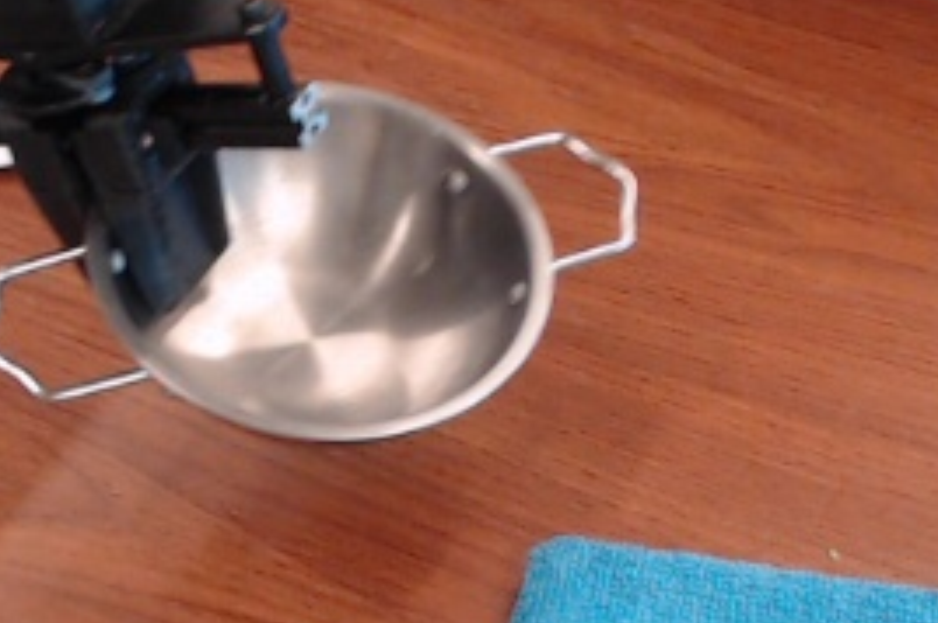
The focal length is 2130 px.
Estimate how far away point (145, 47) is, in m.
0.416
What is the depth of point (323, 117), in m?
0.427
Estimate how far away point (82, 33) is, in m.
0.417
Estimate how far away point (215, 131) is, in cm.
43.0
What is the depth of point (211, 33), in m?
0.411
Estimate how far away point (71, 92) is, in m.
0.449
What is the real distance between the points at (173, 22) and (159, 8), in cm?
0.9
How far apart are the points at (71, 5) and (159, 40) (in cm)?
1.8
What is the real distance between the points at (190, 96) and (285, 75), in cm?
2.6
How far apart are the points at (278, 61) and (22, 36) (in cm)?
5.3
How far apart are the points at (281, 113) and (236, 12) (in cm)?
2.1
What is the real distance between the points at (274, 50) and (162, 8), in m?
0.028
